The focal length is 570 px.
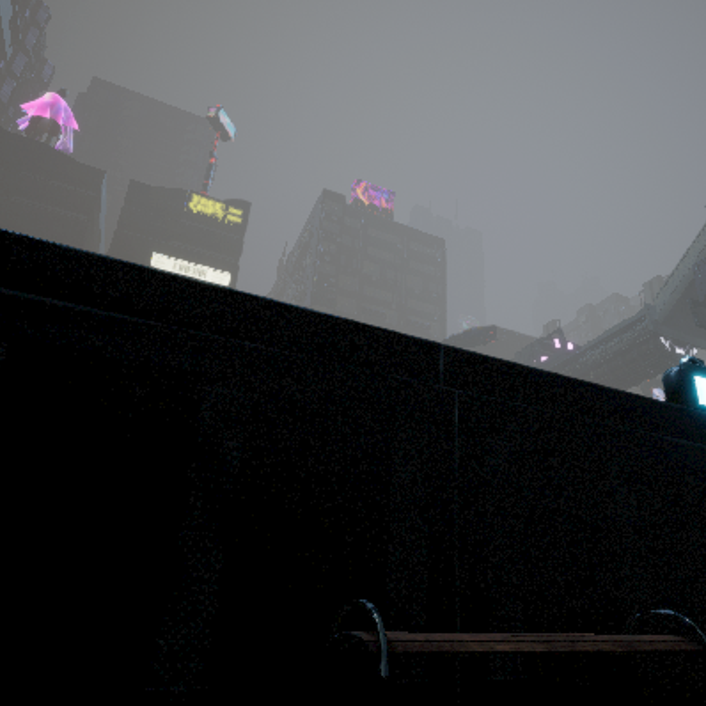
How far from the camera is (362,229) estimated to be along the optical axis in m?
73.2

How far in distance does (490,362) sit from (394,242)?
7389cm

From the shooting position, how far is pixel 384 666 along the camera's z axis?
1774mm

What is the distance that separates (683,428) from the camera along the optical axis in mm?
3872

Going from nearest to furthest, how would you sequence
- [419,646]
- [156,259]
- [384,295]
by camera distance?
[419,646] → [156,259] → [384,295]

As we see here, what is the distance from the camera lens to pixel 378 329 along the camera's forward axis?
3249 millimetres

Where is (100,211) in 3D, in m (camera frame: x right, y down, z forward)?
(-25.95, -14.79, 65.39)

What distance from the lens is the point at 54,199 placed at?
6002 cm

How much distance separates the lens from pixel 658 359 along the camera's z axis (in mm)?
32283

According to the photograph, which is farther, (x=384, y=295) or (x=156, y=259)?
(x=384, y=295)

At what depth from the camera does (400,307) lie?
2771 inches

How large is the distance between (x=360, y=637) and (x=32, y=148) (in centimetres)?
6970

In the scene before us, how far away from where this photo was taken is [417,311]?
71209 mm

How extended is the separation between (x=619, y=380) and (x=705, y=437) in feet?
115

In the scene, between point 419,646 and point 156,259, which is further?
point 156,259

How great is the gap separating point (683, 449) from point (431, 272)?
72516 mm

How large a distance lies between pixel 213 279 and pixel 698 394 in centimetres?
6072

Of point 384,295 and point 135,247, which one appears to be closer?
point 135,247

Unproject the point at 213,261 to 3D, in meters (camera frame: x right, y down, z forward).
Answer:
(-14.04, -9.52, 63.13)

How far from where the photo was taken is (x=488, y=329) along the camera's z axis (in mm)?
44907

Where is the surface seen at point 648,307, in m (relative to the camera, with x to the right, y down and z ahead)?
(17.77, -2.71, 31.78)

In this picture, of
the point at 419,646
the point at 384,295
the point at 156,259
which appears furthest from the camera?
the point at 384,295

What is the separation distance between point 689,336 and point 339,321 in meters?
35.6
